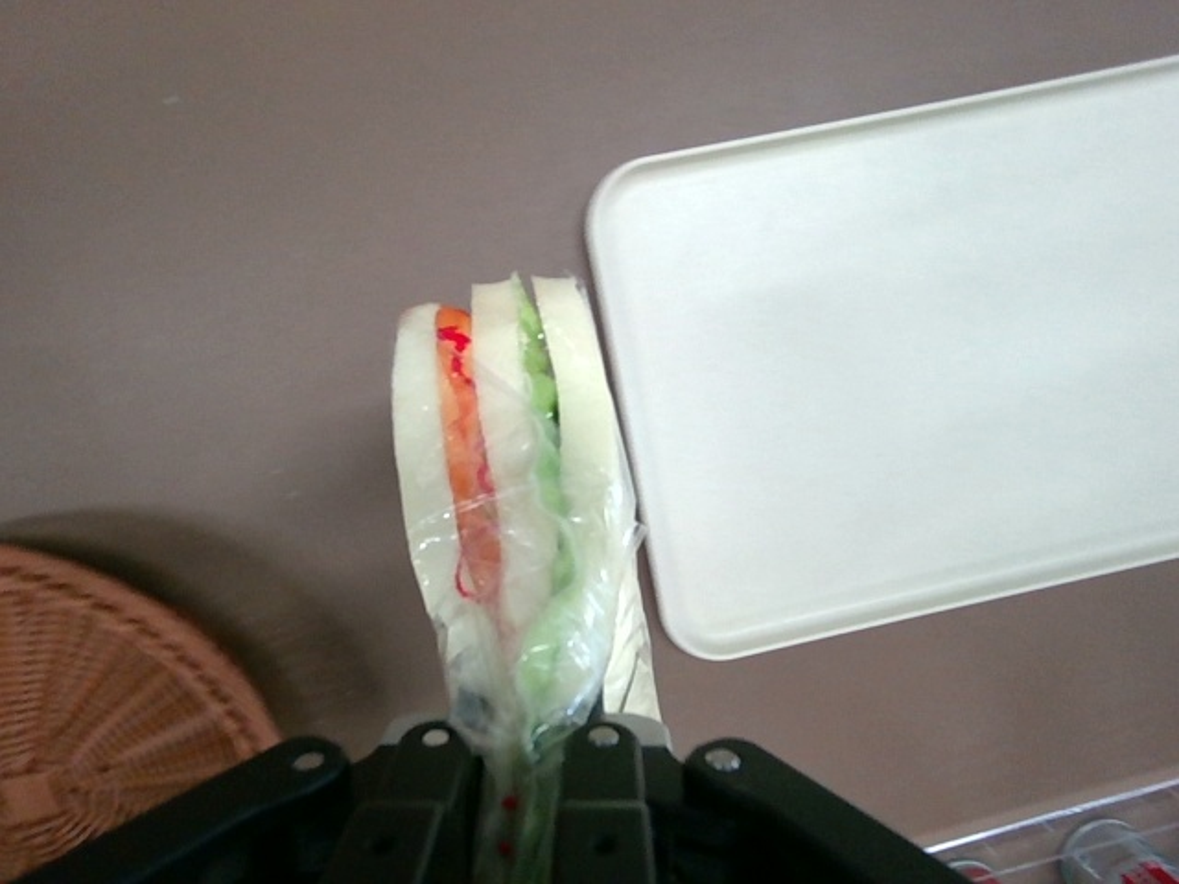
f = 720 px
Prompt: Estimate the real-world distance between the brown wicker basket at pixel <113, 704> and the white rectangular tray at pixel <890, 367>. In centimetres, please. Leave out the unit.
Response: 44.2

